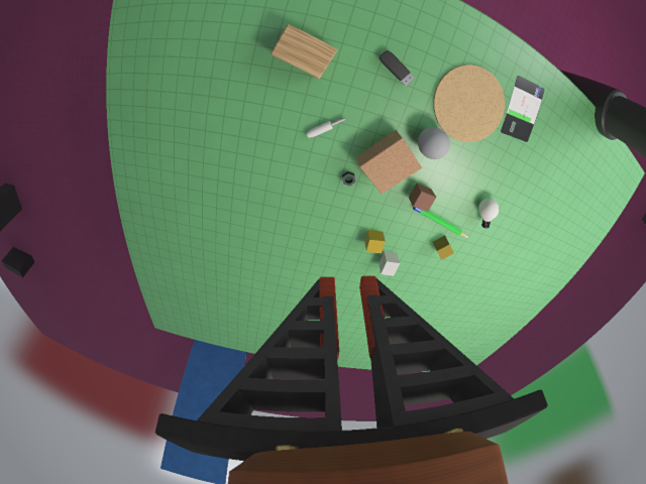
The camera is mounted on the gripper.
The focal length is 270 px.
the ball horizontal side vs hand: right
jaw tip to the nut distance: 270 mm
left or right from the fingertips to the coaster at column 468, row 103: right
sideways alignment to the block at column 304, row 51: left 24 mm
